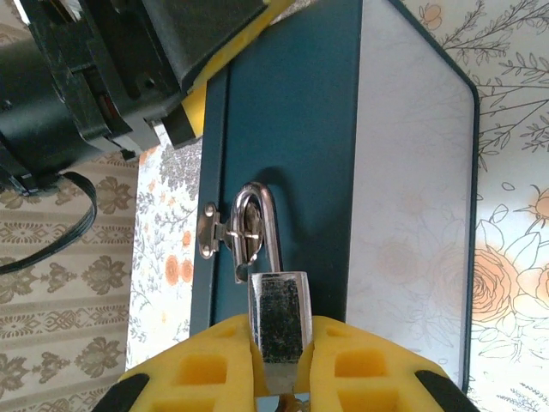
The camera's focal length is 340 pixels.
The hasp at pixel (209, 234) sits 12.8 cm from the camera.
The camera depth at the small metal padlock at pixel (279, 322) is 7.6 cm.
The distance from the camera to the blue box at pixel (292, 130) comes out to 11.1 cm.
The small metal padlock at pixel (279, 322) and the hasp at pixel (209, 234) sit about 6.1 cm from each other.
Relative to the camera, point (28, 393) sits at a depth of 51.1 cm.
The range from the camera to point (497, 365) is 16.9 cm.
